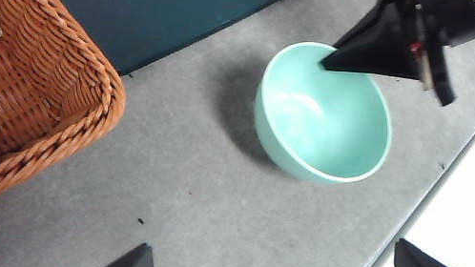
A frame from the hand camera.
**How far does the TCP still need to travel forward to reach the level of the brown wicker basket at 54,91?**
About 19.8 cm.

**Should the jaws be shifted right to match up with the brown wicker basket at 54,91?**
No.

